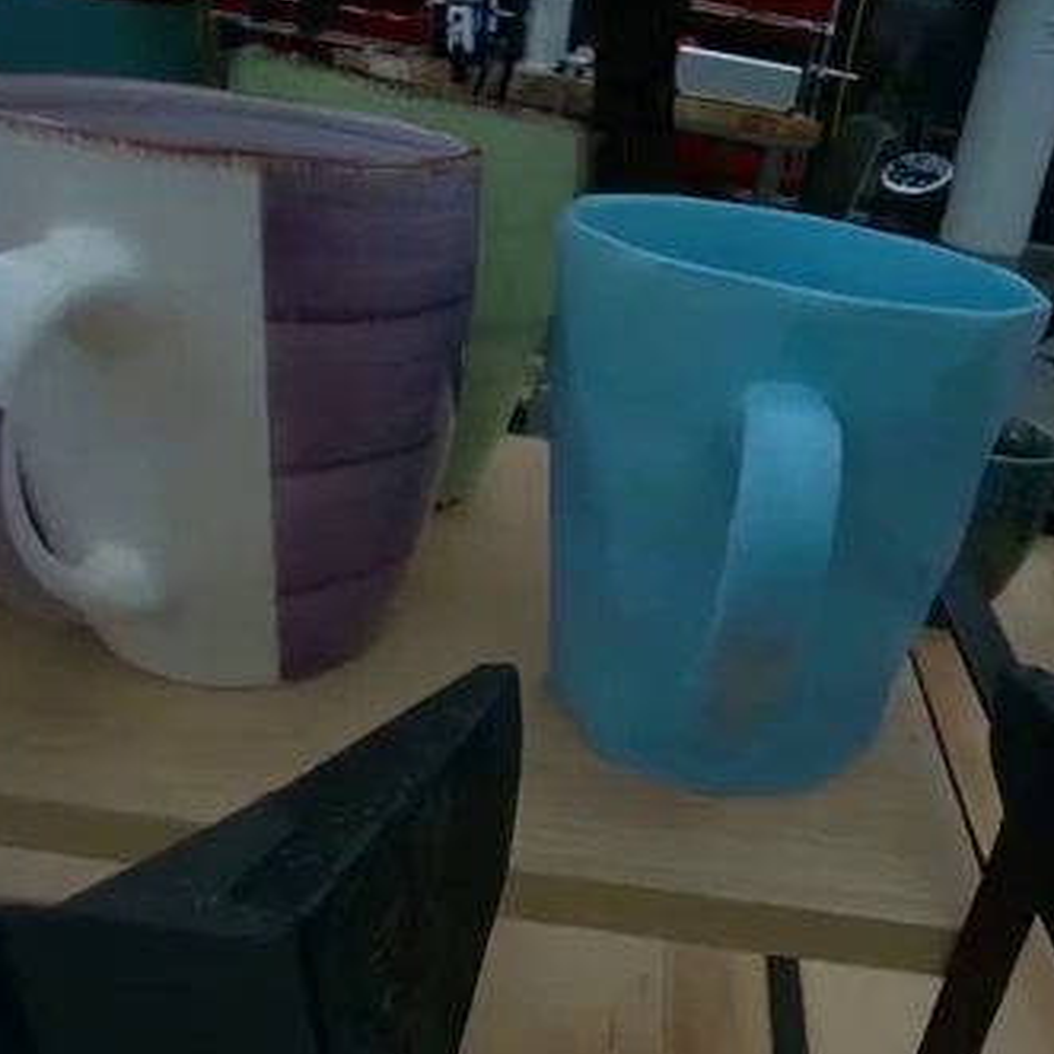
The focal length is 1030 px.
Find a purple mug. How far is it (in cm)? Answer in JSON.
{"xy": [189, 342], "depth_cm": 15.8}
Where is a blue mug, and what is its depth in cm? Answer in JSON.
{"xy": [791, 351], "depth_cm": 15.0}
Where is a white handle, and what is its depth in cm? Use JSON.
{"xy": [7, 307], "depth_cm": 13.6}
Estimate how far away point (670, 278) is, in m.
0.151
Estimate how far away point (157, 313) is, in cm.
15.5
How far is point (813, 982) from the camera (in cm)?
33.9
